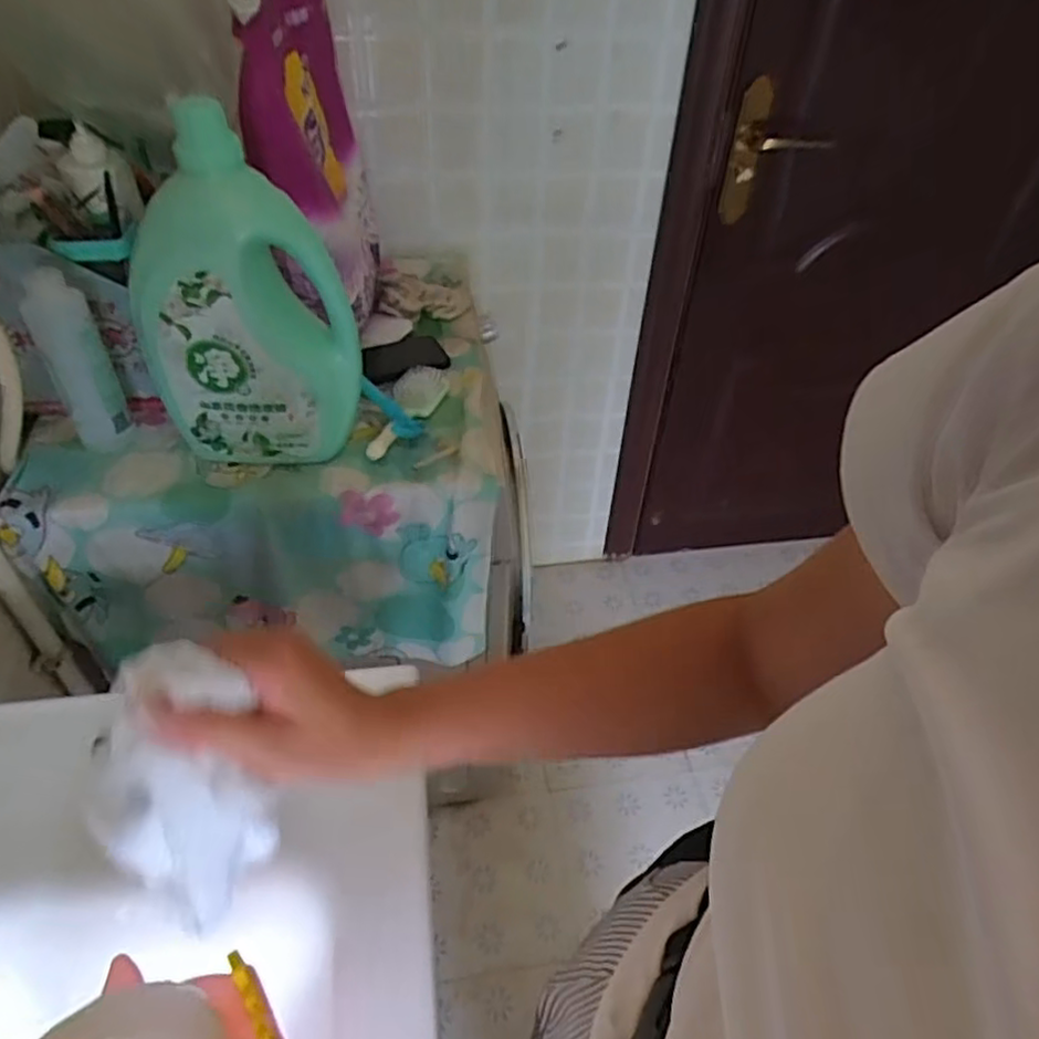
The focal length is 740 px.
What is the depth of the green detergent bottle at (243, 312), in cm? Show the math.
Edge pixels: (173, 98), (310, 463)
True size parallel to the image plane ≈ 41.0 cm
Apparent size = √((310 − 173)² + (463 − 98)²) = 390 px
Distance = focal length × true size / apparent size = 740 × 41.0 / 390 = 77.8 cm
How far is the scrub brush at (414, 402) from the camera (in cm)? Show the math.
Edge pixels: (365, 453), (446, 372)
True size parallel to the image plane ≈ 14.6 cm
Apparent size = √((446 − 365)² + (453 − 372)²) = 115 px
Distance = focal length × true size / apparent size = 740 × 14.6 / 115 = 93.9 cm
